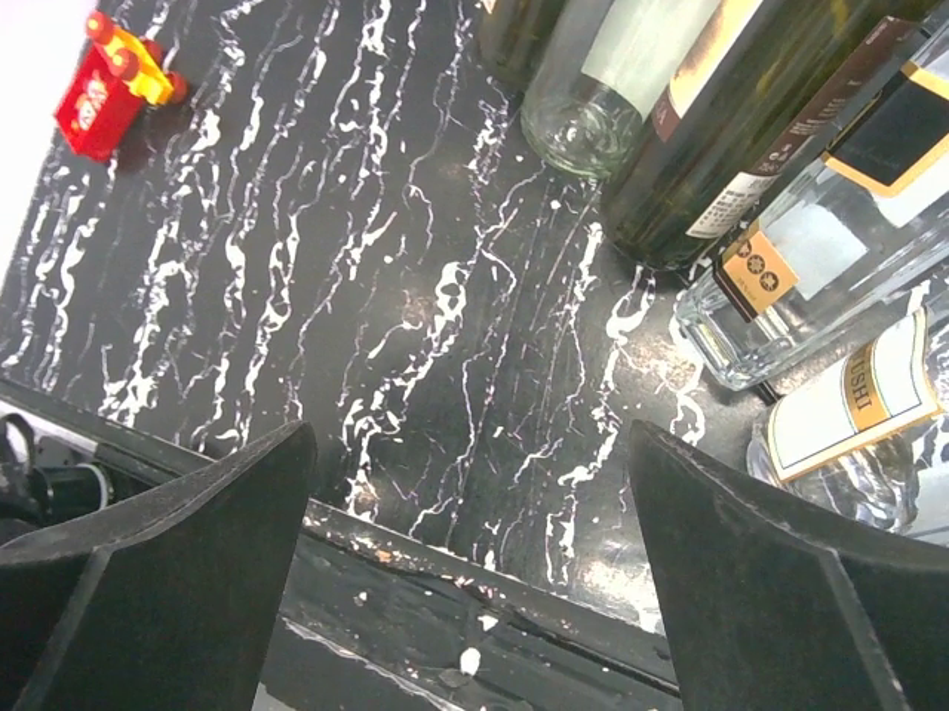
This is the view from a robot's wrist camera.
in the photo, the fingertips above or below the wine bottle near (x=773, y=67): below
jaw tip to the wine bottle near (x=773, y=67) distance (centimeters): 21.4
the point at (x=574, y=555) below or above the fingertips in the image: below
